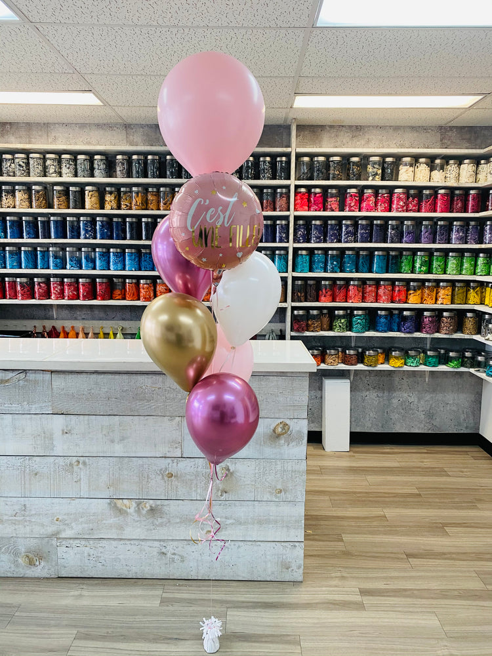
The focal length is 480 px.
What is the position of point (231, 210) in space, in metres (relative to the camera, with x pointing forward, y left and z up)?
(1.29, 0.04, 0.32)

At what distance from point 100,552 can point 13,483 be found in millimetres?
493

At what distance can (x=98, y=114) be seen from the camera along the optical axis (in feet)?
11.3

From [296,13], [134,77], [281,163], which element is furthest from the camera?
[281,163]

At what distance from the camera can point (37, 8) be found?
1.87 m

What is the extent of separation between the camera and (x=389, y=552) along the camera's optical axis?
245 centimetres

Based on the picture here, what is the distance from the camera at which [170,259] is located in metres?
1.52

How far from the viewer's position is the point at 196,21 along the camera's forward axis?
2.01 meters

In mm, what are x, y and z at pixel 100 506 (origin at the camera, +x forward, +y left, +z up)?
(2137, 644, -786)

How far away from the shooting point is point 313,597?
2.08 metres

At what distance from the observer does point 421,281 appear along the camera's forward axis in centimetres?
369

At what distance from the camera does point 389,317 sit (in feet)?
12.2

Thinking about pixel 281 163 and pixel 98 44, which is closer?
pixel 98 44

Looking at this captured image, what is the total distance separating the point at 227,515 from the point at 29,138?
3.25m

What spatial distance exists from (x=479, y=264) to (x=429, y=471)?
1560mm

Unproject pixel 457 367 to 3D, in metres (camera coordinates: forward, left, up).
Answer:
(3.69, -1.61, -0.30)

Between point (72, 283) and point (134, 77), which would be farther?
point (72, 283)

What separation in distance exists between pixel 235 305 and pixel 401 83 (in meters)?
1.99

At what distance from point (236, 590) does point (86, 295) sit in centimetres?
239

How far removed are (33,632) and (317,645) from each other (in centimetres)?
109

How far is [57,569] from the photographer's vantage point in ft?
7.13

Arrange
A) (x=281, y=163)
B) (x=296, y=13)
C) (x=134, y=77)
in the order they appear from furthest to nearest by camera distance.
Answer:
(x=281, y=163) > (x=134, y=77) > (x=296, y=13)

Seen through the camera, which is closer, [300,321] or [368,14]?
[368,14]
